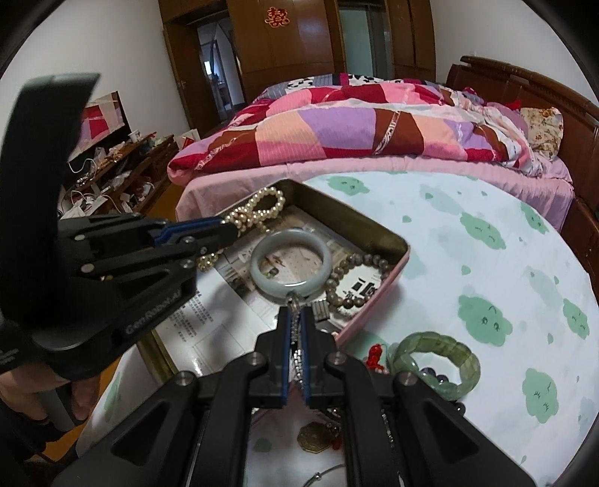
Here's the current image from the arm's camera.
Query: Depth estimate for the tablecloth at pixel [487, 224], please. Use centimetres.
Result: ~20.9 centimetres
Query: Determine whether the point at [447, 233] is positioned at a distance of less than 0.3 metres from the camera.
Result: yes
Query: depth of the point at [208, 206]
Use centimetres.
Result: ~75.7 centimetres
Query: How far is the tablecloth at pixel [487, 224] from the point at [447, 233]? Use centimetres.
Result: ~7.1 centimetres
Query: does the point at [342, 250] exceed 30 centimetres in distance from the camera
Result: no
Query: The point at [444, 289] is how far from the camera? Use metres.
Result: ~0.175 metres
